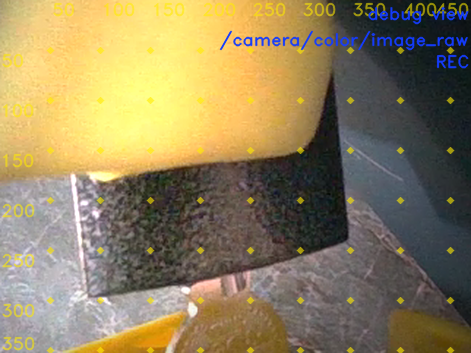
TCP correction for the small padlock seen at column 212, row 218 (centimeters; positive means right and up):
[-1.0, 3.6]
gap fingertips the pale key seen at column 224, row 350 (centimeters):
2.9
